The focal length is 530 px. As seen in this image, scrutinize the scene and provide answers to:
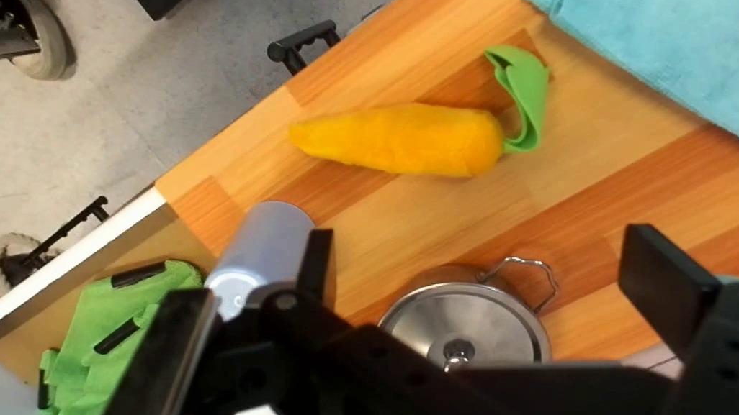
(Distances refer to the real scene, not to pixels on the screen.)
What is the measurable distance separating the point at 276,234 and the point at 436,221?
0.295 feet

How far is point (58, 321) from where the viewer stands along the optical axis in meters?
0.49

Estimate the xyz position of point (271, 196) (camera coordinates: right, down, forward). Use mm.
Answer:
(-57, -7, 313)

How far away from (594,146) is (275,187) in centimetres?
17.8

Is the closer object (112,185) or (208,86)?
(208,86)

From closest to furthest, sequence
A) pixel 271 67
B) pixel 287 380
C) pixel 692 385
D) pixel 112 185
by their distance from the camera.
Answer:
pixel 692 385 → pixel 287 380 → pixel 271 67 → pixel 112 185

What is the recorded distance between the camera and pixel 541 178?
28.1 centimetres

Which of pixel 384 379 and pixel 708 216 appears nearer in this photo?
pixel 384 379

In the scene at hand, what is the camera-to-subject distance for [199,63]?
0.88m

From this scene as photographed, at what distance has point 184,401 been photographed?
0.09m

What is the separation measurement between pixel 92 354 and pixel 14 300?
0.340 feet

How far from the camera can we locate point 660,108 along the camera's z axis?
25.8 centimetres

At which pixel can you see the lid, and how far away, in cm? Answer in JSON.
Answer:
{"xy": [485, 320], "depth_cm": 28.6}

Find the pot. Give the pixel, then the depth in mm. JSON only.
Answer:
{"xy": [520, 265], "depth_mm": 303}

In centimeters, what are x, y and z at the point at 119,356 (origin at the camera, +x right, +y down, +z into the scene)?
(-21.7, 13.0, 47.6)

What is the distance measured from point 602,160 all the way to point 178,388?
0.25 meters

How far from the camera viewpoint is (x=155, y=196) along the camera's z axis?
34.0 centimetres

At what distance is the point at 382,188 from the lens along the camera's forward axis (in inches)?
11.78

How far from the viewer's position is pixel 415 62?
268 millimetres
